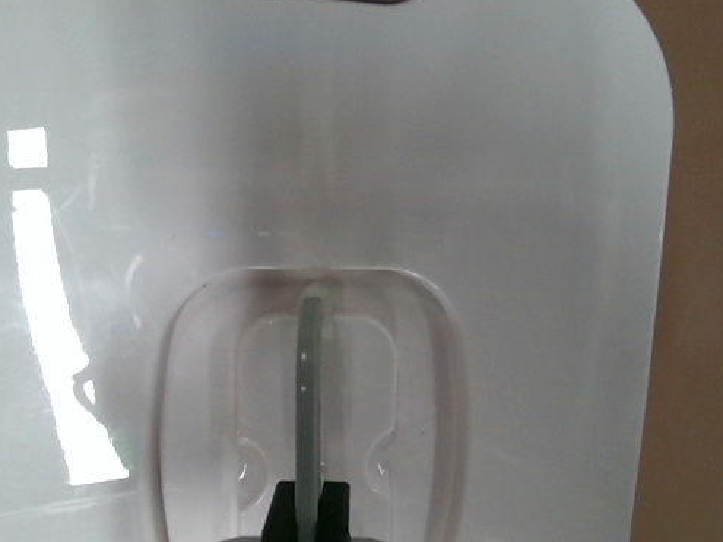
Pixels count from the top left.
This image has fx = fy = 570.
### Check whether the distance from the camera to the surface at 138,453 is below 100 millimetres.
No.

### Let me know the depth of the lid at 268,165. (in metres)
I'd say 0.23 metres.

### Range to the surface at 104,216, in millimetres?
It's about 214 millimetres away.

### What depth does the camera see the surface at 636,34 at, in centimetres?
About 26 centimetres from the camera.

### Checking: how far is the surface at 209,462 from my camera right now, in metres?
Looks like 0.22 metres.

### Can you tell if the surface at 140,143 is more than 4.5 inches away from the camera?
Yes.

